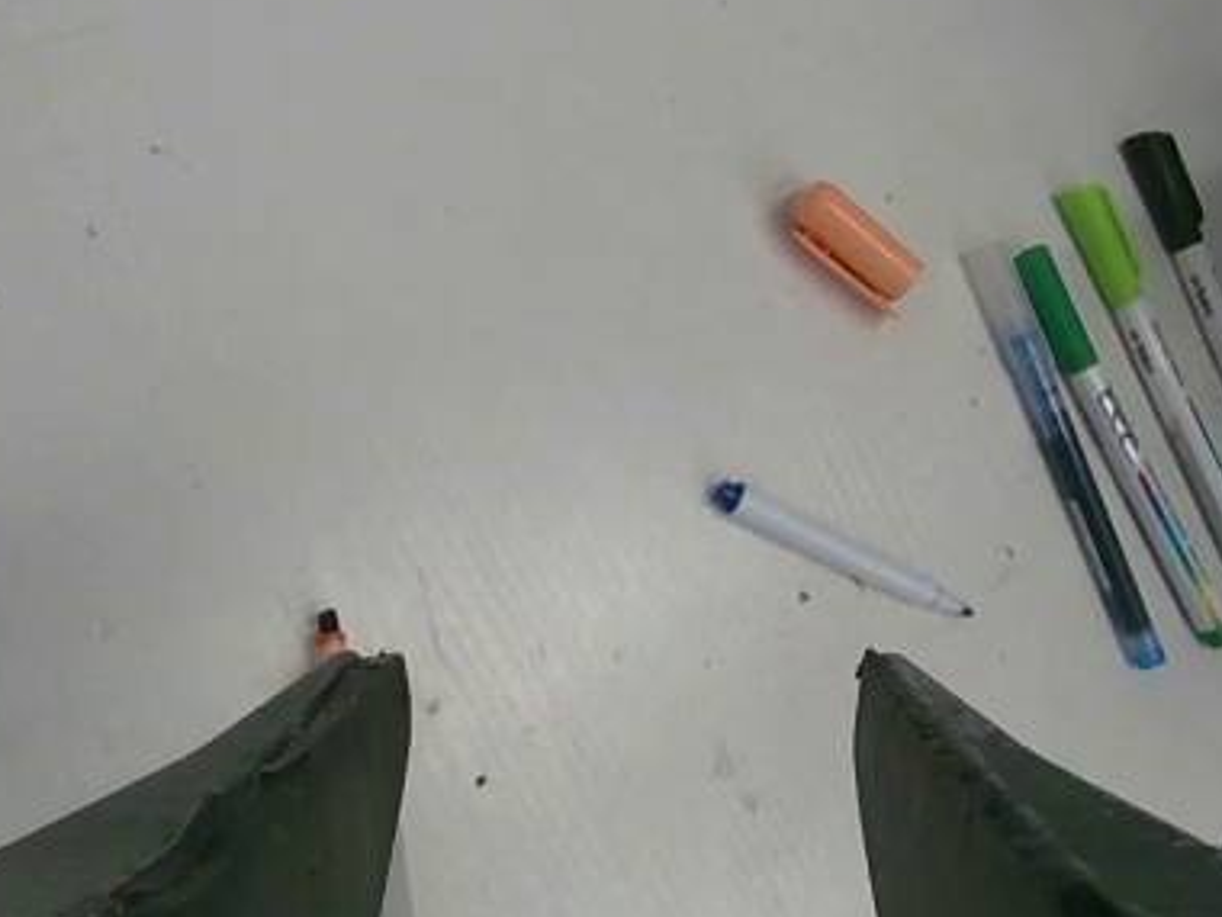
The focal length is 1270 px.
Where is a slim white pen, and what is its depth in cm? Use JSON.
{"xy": [747, 506], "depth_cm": 35.4}
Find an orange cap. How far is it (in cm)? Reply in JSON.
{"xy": [857, 249], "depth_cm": 36.0}
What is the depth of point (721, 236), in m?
0.366
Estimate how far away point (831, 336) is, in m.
0.375
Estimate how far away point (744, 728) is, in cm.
34.9
